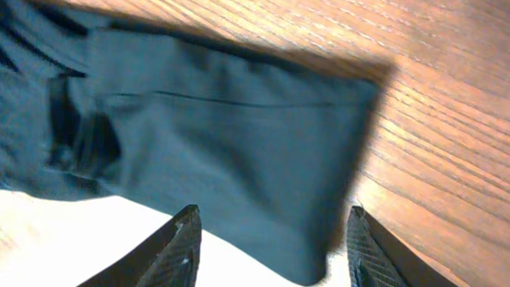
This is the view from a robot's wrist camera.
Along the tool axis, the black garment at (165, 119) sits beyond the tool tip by 14.4 cm.
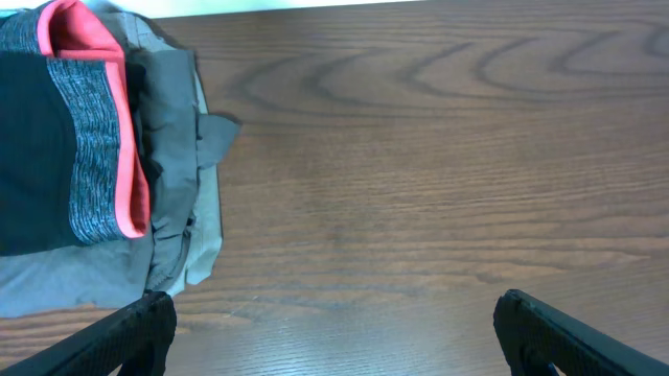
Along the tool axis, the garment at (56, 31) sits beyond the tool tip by 24.6 cm.
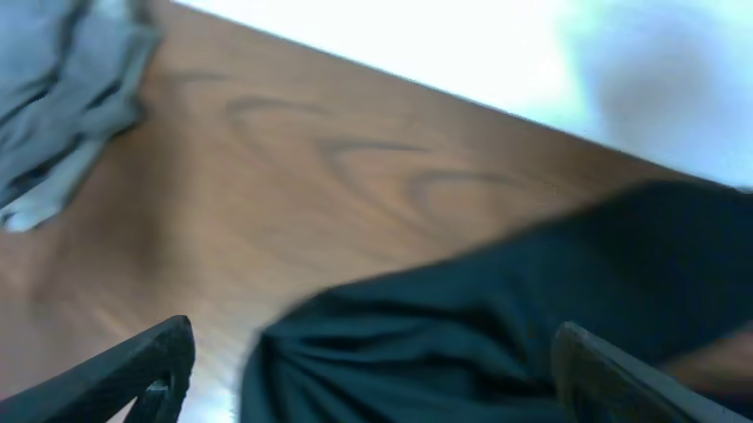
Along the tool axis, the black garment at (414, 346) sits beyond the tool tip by 17.7 cm.
